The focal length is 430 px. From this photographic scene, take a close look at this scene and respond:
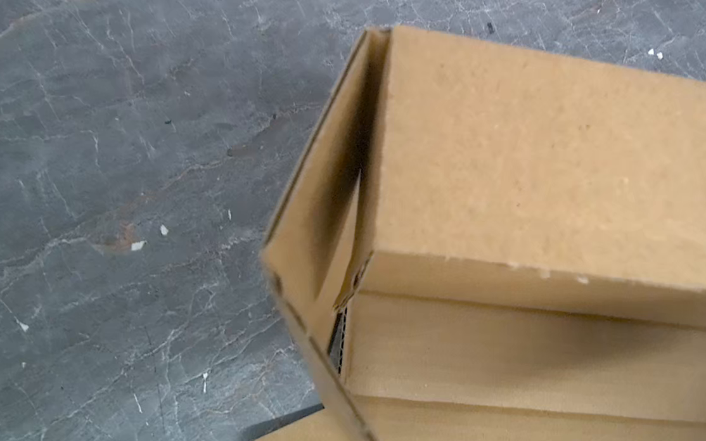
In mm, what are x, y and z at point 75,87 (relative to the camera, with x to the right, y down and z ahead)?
(-151, -69, 263)

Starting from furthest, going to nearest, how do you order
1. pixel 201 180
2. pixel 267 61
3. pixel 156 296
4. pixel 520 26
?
pixel 520 26, pixel 267 61, pixel 201 180, pixel 156 296

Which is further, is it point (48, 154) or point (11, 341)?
point (48, 154)

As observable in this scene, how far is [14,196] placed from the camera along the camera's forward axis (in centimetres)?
24.3

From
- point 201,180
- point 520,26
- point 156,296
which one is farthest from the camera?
point 520,26

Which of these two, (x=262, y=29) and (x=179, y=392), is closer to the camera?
(x=179, y=392)

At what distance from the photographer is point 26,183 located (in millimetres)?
245

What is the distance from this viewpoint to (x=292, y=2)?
11.42 inches

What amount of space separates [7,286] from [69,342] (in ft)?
0.13

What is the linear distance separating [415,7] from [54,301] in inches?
10.44

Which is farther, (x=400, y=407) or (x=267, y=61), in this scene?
(x=267, y=61)

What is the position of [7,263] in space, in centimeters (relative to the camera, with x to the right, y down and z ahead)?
(-16.6, 2.1, 23.2)

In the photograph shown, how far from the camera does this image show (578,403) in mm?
200

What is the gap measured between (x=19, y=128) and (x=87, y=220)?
0.204ft

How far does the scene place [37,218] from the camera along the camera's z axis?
24.0 cm

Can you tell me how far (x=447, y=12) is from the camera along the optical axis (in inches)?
11.67

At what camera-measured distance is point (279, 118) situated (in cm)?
26.4

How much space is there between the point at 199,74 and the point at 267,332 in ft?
0.49

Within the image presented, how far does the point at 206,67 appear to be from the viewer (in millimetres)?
272

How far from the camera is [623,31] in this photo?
30.4cm

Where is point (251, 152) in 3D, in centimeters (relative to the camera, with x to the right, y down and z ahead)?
(-5.6, -3.6, 25.7)

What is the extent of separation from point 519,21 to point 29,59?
0.997 ft

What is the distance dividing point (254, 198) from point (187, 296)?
0.195 ft
